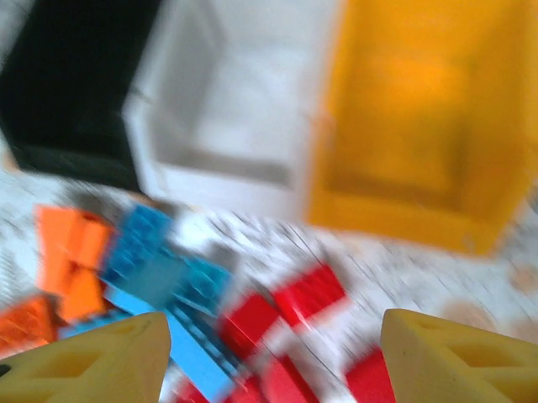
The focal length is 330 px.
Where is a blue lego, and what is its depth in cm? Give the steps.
Position in the image: (198, 353)
Opposite edges: (180, 367), (216, 336)
Size in pixels = √((216 - 180)² + (367 - 336)²) = 48 px
Actual size ≈ 2.9 cm
Depth = focal length × actual size / size in pixels = 330 × 2.9 / 48 = 19.9 cm
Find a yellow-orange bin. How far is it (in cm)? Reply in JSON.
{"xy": [426, 128], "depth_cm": 26.0}
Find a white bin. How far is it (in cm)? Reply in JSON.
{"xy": [221, 102], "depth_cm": 29.2}
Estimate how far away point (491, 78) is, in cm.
22.5
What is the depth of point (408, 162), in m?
0.26
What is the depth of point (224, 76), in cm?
29.9
